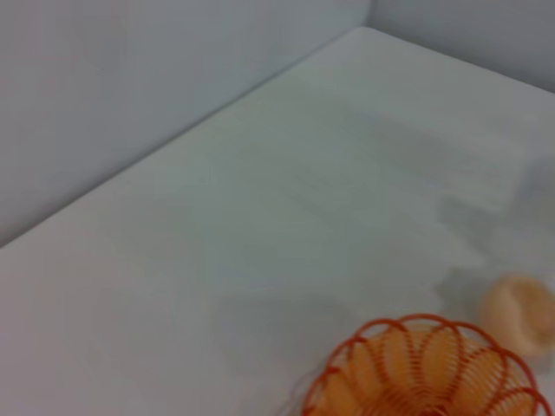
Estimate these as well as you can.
what is distance of the point at (171, 167) to the camera
Round it.

roughly 50 centimeters

distance from camera to the point at (341, 254)? Round it.

roughly 45 centimeters

Depth estimate for the pastry @ (518, 314), please. Round it.

roughly 39 centimeters

I want the one farther from the camera, the point at (437, 282) or the point at (516, 68).

the point at (516, 68)

Which is the closer of the two, the point at (408, 65) or the point at (138, 22)?

the point at (138, 22)

Find out if the point at (349, 165) is farther than 100 centimeters from the camera
(yes/no)

no

